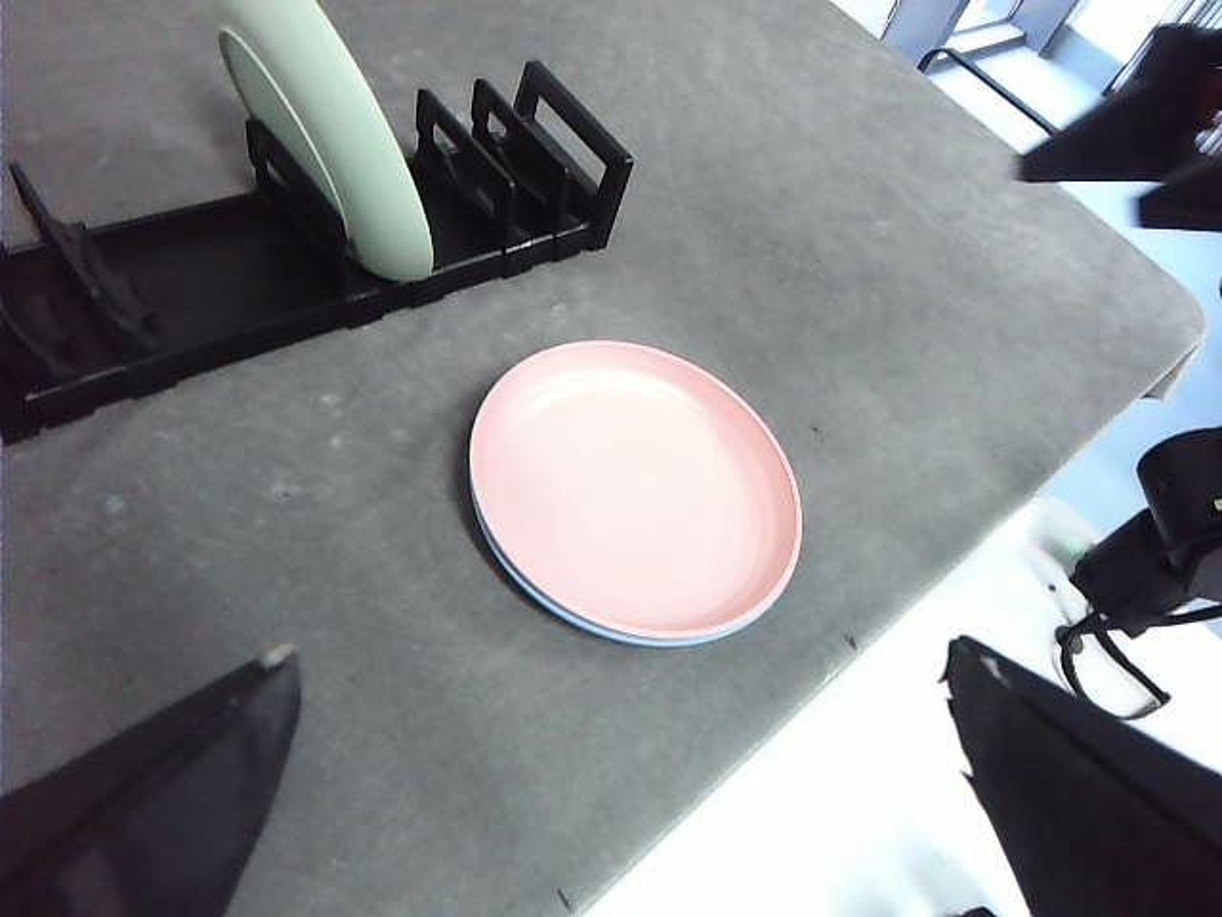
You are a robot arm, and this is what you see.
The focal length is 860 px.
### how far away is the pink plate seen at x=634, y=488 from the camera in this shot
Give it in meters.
0.525 meters from the camera.

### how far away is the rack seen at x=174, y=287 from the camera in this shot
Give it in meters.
0.516 meters from the camera.

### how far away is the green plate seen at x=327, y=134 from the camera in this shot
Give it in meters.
0.417 meters from the camera.

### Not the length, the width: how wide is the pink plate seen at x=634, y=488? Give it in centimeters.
20.1 centimeters wide.

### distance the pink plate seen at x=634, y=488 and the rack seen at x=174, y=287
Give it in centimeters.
Approximately 29.8 centimeters.

